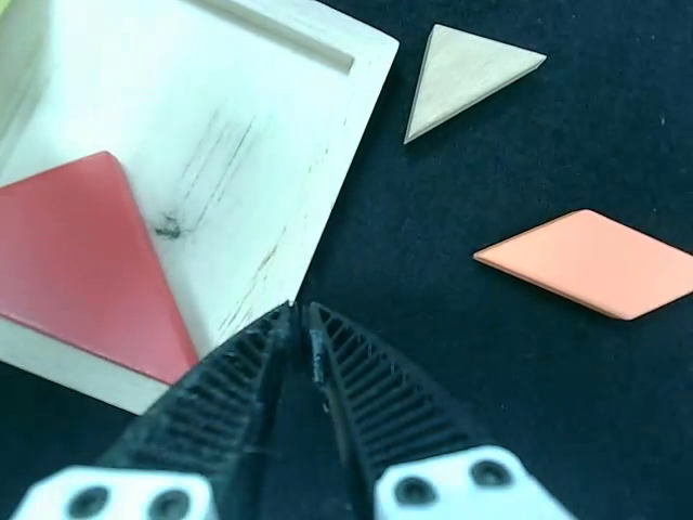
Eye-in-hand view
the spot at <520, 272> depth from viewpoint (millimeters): 144
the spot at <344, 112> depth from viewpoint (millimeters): 147
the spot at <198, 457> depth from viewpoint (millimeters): 82
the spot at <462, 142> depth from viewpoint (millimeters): 151
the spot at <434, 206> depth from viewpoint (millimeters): 149
